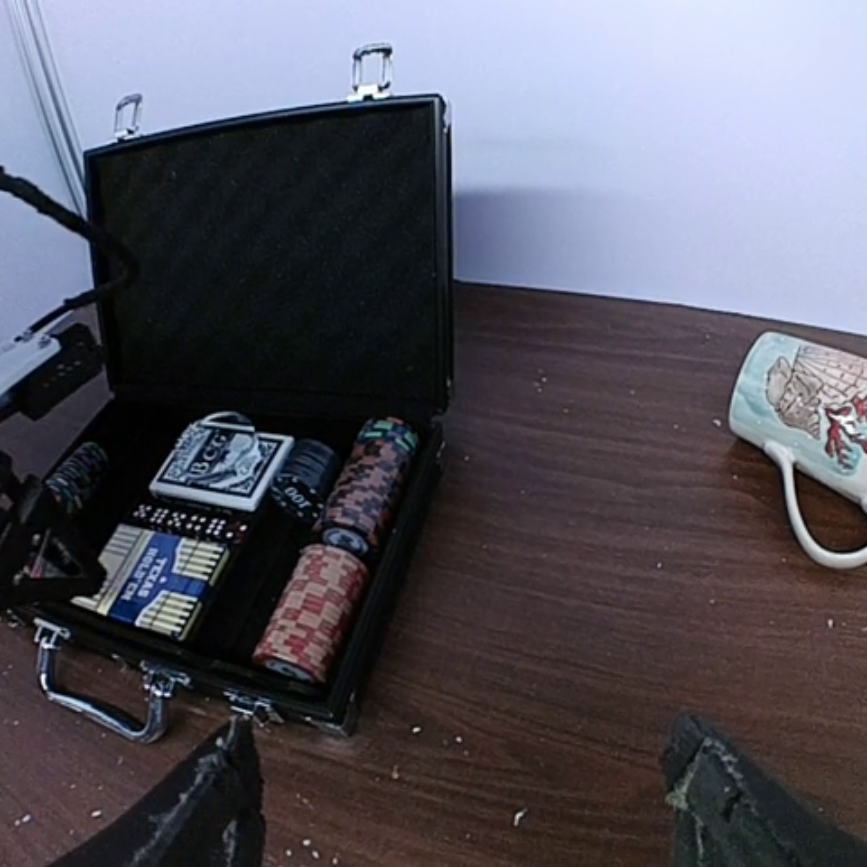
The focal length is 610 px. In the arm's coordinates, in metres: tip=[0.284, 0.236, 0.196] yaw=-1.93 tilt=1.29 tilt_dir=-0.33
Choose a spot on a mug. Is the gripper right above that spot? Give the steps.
Mug: at (864, 425)
Going straight down, the gripper lands: below the image
Offset right in the image: about 0.219 m
Offset up in the image: about 0.192 m
Image right, in the arm's axes = (cos(yaw), sin(yaw)) = (cos(-1.93), sin(-1.93)) = (-0.352, -0.936)
Image up, in the arm's axes = (-sin(yaw), cos(yaw)) = (0.936, -0.352)
Move = offset right * image right + offset up * image up = 0.219 * (-0.352, -0.936) + 0.192 * (0.936, -0.352) = (0.103, -0.273) m
Target = tip + move = (0.284, 0.236) + (0.103, -0.273) = (0.387, -0.037) m
Distance to move = sqrt(0.103^2 + (-0.273)^2) = 0.292 m
Lined up (within 0.02 m)? 0.292 >= 0.02, so no
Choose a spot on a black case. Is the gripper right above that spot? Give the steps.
Black case: at (289, 233)
Going straight down, the gripper lands: below the image
Offset right in the image: about -0.117 m
Offset up in the image: about 0.349 m
Image right, in the arm's axes = (cos(yaw), sin(yaw)) = (cos(-1.93), sin(-1.93)) = (-0.352, -0.936)
Image up, in the arm's axes = (-sin(yaw), cos(yaw)) = (0.936, -0.352)
Move = offset right * image right + offset up * image up = -0.117 * (-0.352, -0.936) + 0.349 * (0.936, -0.352) = (0.368, -0.013) m
Target = tip + move = (0.284, 0.236) + (0.368, -0.013) = (0.652, 0.223) m
Distance to move = sqrt(0.368^2 + (-0.013)^2) = 0.368 m
Lined up (within 0.02 m)? 0.368 >= 0.02, so no
